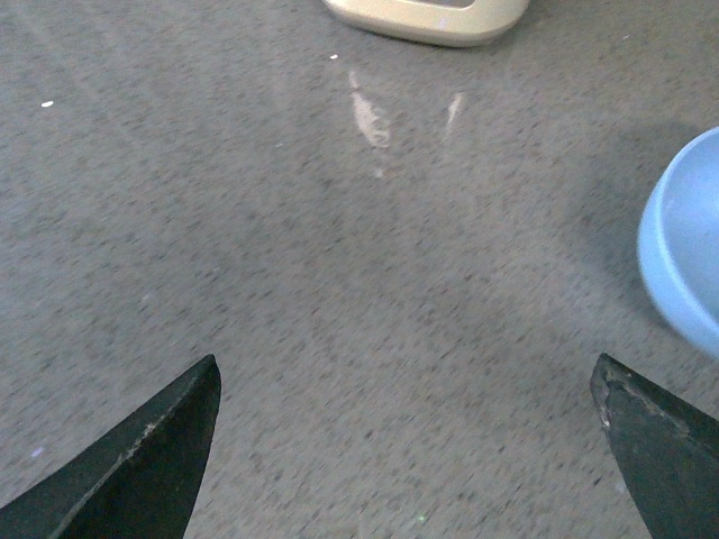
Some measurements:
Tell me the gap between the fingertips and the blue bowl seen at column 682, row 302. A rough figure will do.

approx 7 inches

